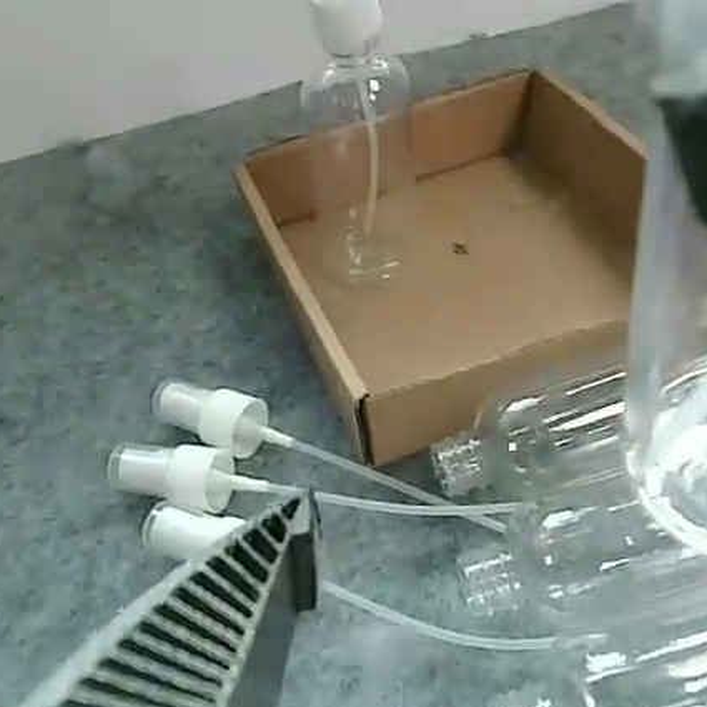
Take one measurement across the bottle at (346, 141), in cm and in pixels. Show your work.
Physical span ~ 4.0 cm
Edge pixels: (310, 144), (410, 138)
Apparent span = sqrt((410 - 310)**2 + (144 - 138)**2) = 100 px
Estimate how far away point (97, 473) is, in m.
0.284
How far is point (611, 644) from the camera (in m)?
0.224
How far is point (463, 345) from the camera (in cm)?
30.4
